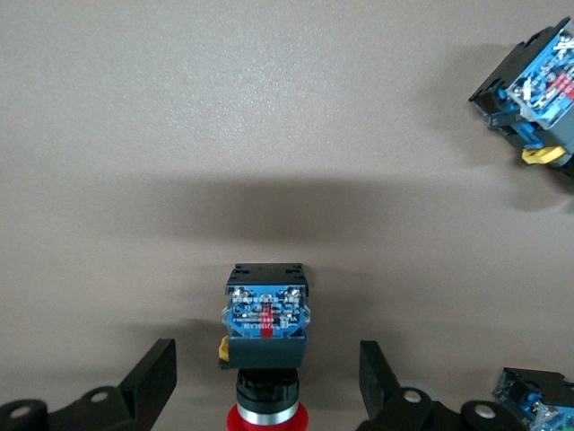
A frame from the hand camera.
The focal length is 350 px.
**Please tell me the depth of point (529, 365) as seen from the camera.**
Approx. 185 millimetres

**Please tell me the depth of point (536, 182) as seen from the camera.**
Approx. 165 millimetres

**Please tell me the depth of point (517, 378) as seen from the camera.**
Approx. 179 millimetres

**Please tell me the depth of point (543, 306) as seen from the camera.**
Approx. 179 millimetres

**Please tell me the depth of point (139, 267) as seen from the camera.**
Approx. 166 millimetres

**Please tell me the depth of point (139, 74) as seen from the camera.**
Approx. 149 millimetres

